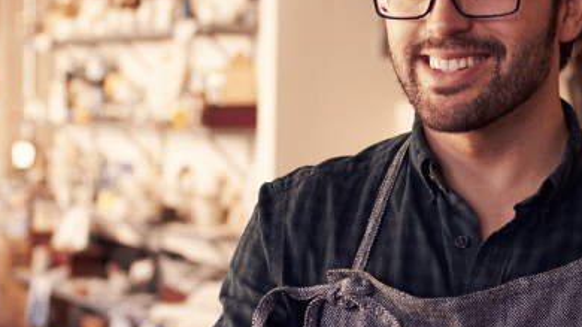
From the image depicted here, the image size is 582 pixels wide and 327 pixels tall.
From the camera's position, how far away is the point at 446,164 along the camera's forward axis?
5.85 feet

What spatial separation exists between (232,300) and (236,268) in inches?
2.3

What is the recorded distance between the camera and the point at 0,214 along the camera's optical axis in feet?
26.9

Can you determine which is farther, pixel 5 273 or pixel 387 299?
pixel 5 273

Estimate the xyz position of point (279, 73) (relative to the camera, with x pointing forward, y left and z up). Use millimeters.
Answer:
(5202, 44, 372)

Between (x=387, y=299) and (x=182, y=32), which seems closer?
(x=387, y=299)

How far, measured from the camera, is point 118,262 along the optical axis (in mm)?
7835

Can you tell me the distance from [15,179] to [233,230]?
2.61m

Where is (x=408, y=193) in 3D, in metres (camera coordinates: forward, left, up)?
(1.77, -0.17, -0.04)

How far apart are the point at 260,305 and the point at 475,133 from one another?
38cm

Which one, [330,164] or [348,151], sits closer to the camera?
[330,164]

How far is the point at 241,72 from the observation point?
223 inches

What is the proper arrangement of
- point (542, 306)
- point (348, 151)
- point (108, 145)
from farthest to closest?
1. point (108, 145)
2. point (348, 151)
3. point (542, 306)

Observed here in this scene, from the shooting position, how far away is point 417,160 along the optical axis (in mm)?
1773

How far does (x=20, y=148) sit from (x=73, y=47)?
4.77 ft

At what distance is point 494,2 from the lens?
1.70 metres

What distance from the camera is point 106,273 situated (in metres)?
7.64

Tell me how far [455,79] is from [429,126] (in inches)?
3.1

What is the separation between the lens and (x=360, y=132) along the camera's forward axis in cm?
529

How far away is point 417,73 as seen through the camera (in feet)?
5.68

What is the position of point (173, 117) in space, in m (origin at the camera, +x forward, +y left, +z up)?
(6.31, 0.59, 0.23)

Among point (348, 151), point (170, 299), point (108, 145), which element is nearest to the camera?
point (348, 151)

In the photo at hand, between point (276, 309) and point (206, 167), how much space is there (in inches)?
201
